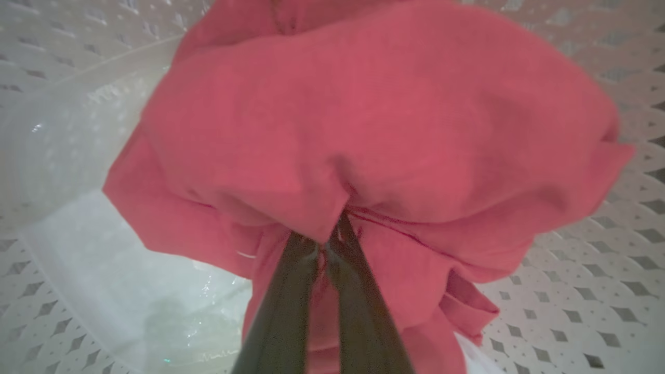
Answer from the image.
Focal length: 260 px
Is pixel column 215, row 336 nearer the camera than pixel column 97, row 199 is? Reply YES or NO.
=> NO
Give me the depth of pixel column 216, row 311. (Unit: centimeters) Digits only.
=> 16.2
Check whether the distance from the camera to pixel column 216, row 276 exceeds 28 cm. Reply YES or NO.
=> NO
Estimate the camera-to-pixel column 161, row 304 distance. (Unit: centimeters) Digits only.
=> 15.1
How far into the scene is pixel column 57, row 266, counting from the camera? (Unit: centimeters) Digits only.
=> 13.1
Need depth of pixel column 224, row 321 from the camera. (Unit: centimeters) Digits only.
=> 16.5
